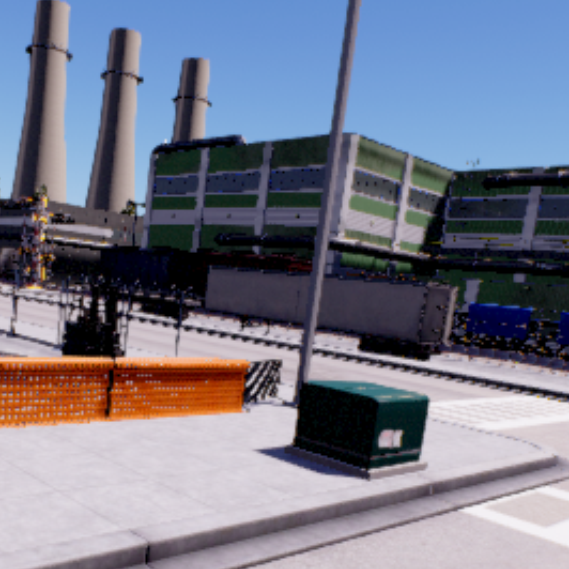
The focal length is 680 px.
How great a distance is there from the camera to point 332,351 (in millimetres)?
31412

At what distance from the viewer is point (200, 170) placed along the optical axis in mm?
67604

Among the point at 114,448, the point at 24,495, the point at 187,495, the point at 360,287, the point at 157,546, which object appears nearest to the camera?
the point at 157,546

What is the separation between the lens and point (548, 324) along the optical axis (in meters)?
52.4

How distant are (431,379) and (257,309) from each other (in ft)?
50.1

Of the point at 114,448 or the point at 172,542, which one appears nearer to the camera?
the point at 172,542

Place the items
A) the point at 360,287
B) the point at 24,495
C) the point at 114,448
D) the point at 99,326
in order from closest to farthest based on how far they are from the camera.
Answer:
1. the point at 24,495
2. the point at 114,448
3. the point at 99,326
4. the point at 360,287

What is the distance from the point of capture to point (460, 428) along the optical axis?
572 inches

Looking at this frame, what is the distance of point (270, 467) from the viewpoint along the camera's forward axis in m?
9.14

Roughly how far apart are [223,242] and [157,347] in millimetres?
36688

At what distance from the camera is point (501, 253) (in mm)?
61501

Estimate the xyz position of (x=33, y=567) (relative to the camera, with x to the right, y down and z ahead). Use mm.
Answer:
(-1977, 2231, 4886)

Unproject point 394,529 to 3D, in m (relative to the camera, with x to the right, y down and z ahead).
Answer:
(1.28, 2.95, 8.09)

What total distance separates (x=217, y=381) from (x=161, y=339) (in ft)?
59.7

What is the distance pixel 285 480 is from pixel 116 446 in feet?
7.90

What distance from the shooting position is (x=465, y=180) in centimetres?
6803

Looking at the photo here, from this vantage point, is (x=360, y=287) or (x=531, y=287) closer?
(x=360, y=287)

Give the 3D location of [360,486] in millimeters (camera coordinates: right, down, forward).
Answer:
(936, 2628, 8731)

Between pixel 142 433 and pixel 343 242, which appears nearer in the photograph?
pixel 142 433

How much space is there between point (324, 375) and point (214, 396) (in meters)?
11.5

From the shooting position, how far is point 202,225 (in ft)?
219

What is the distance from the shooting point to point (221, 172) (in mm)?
65667

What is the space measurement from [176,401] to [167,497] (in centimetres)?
466
